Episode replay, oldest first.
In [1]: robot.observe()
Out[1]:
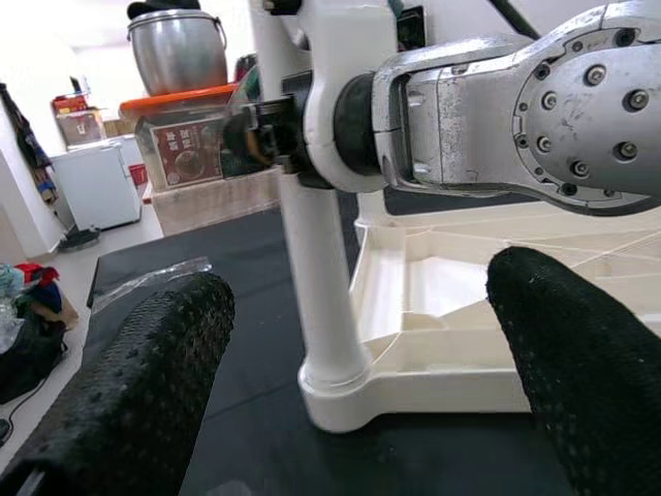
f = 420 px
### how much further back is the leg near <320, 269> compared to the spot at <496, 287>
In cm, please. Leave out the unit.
15.8

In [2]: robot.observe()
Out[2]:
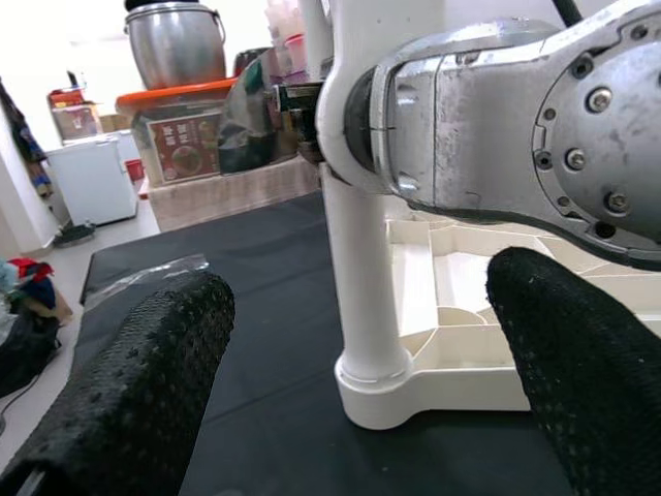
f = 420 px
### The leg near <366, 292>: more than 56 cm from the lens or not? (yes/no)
No.

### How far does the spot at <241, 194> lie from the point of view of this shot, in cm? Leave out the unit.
127.8

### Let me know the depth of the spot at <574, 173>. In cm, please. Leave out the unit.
10.2

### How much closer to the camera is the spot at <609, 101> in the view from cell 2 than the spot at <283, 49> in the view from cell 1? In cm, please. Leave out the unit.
12.1

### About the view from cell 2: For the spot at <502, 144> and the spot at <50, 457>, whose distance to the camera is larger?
spot at <502, 144>

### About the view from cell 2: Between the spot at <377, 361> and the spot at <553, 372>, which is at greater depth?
spot at <377, 361>

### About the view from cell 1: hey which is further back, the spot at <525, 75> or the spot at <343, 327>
spot at <343, 327>

